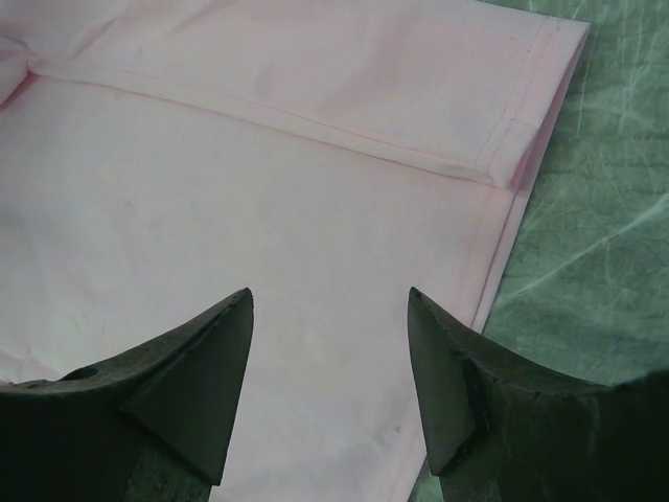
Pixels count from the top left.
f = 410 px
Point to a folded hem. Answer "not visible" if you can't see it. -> (502,168)
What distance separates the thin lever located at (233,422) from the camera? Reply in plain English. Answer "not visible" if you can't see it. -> not visible
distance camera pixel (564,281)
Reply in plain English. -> Pixel (564,281) sits about 0.204 m away.
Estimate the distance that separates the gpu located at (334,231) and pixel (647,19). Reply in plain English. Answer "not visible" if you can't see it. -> not visible
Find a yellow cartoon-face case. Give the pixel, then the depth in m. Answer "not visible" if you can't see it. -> not visible
